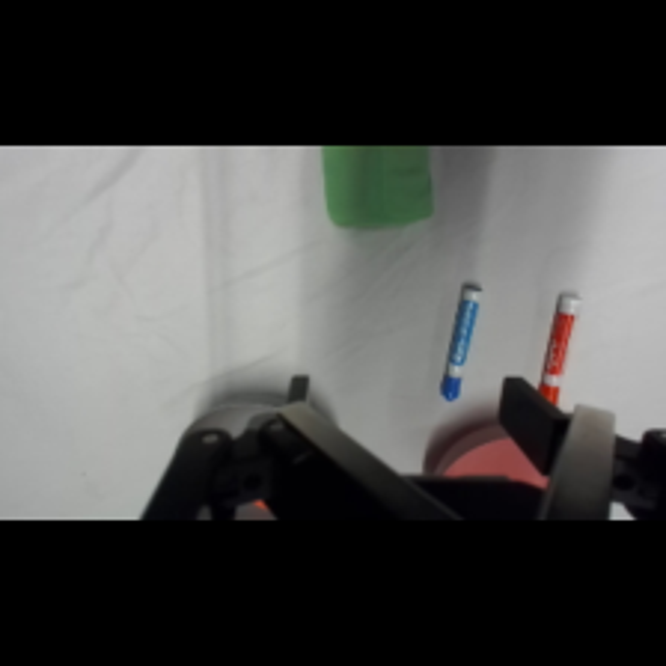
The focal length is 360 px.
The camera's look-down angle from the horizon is 74 deg.
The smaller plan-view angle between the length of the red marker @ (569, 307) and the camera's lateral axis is 86 deg.
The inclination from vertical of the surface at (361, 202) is 70 deg.
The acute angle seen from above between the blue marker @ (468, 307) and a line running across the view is 82 deg.
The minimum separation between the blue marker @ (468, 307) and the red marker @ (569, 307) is 8.0 cm.
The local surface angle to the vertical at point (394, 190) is 72 deg.
